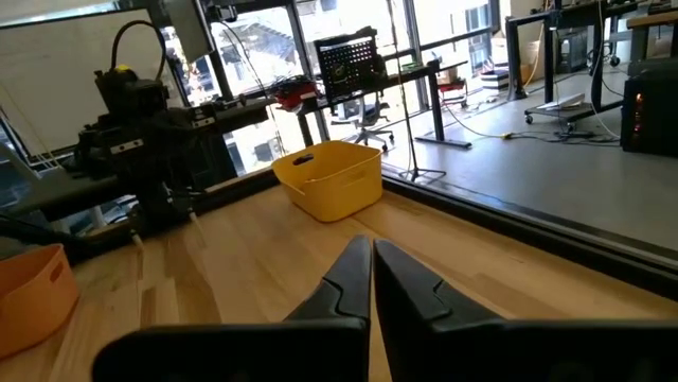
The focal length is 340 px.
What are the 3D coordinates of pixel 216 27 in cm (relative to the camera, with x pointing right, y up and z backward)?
(-50.6, 64.2, -133.4)

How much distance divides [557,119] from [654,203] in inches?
68.19

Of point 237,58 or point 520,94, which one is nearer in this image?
point 237,58

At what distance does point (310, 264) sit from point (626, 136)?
2.897 meters

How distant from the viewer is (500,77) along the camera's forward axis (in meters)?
4.514

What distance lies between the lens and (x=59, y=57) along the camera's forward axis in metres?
2.506

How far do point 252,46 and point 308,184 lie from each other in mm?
3397

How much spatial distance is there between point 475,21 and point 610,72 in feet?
6.511

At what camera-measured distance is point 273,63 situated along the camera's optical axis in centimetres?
356.6

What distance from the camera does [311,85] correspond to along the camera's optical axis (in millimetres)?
2690

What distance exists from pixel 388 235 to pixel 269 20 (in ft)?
11.780

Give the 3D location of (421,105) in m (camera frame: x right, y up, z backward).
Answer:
(0.929, 1.053, -4.218)

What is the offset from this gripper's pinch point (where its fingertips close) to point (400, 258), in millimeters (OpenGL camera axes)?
(3, 2, 22)

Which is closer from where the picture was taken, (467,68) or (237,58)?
(237,58)

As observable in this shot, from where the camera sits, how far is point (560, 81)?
398.1 centimetres

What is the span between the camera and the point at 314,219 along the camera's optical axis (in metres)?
0.570

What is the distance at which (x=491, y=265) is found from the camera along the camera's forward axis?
363mm

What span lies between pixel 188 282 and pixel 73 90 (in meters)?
2.959

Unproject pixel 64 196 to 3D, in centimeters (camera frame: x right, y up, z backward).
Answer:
(-74.6, -1.5, -89.8)

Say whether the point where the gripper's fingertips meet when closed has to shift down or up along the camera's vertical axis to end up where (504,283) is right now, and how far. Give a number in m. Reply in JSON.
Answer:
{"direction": "down", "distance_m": 0.072}

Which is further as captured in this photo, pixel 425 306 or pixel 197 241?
pixel 197 241

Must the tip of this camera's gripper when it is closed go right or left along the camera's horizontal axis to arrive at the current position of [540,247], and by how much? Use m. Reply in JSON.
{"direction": "right", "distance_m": 0.201}

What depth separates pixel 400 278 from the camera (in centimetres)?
7.5

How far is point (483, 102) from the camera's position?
14.446ft

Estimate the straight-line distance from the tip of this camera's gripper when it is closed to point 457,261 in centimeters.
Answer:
30.3

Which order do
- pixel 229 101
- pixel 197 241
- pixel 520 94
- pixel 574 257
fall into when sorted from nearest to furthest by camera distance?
pixel 574 257
pixel 197 241
pixel 229 101
pixel 520 94

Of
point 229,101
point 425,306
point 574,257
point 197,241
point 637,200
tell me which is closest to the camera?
point 425,306
